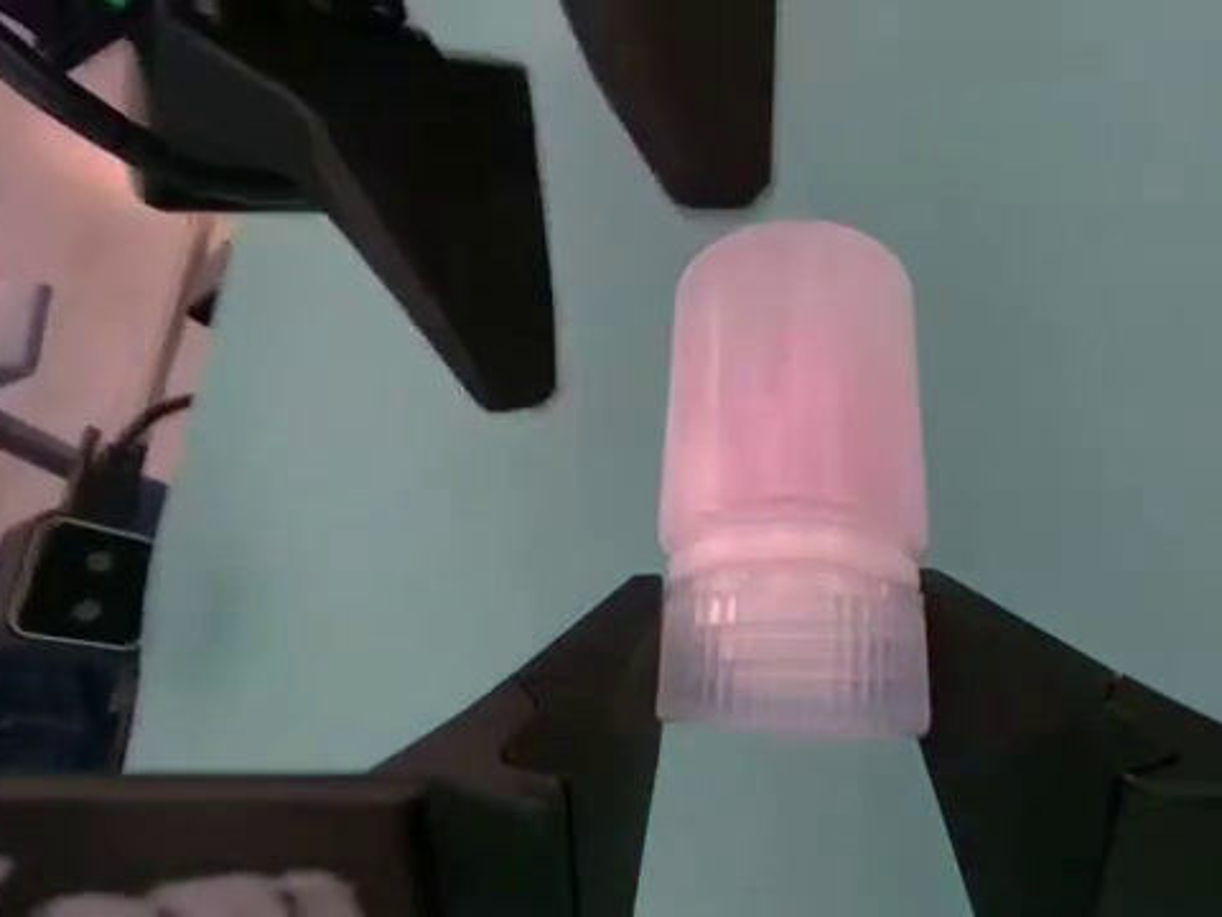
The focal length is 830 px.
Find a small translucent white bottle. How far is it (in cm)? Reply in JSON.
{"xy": [793, 480], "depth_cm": 9.1}
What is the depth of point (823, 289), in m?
0.099
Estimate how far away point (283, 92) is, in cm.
12.0
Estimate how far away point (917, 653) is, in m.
0.091
